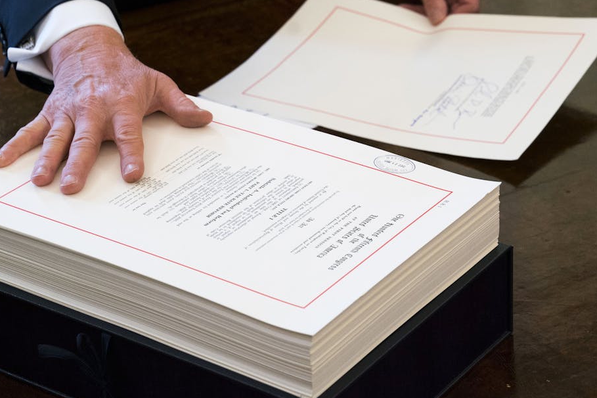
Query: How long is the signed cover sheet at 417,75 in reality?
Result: 0.4 metres
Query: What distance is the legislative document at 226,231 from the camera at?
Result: 1.1 metres
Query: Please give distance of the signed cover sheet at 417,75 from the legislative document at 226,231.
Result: 0.5 metres
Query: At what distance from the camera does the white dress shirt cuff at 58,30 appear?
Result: 1.4 metres
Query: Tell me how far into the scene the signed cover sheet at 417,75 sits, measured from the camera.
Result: 1.5 metres
